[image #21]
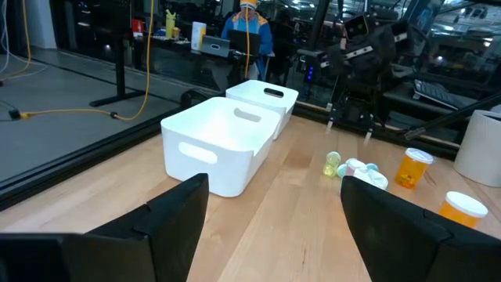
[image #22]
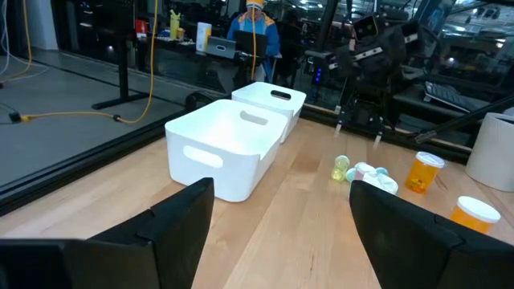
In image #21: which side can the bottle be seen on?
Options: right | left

right

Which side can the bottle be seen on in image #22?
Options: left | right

right

